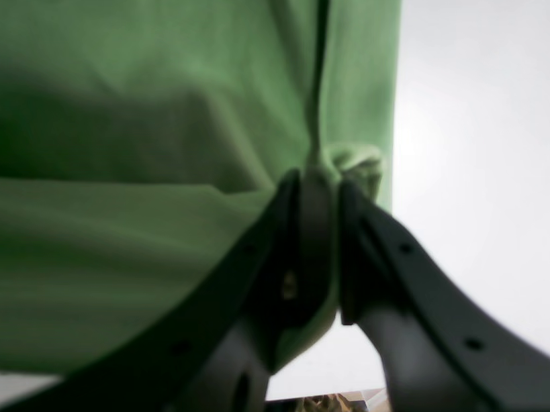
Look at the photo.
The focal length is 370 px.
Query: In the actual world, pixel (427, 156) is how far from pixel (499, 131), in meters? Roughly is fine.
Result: About 0.05 m.
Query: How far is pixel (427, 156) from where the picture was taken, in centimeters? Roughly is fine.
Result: About 19 cm.
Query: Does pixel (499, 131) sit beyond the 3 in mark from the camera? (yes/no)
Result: Yes.
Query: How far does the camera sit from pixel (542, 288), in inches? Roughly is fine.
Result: About 10 in.
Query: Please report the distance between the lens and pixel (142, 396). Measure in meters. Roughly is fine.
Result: About 0.05 m.
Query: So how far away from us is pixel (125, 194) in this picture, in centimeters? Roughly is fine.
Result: About 14 cm.
